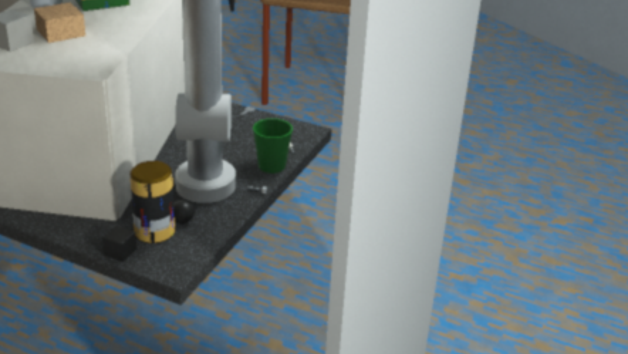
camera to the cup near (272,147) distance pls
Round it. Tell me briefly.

Along the camera's viewing axis, the cup near (272,147) is 5 feet out.

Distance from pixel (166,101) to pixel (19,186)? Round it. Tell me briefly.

The vector from pixel (19,186) to pixel (166,101) has a length of 1 foot.

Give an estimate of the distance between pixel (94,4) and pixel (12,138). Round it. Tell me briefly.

A straight line from pixel (94,4) to pixel (12,138) would be 1 foot long.

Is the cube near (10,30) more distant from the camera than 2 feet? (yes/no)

yes

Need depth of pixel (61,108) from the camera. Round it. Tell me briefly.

The range from the camera to pixel (61,108) is 4 feet.

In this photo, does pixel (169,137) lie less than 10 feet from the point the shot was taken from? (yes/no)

yes

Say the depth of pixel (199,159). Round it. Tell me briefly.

The camera sees pixel (199,159) at a depth of 4 feet.

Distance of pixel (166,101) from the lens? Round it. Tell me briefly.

In camera coordinates, pixel (166,101) has a depth of 5 feet.

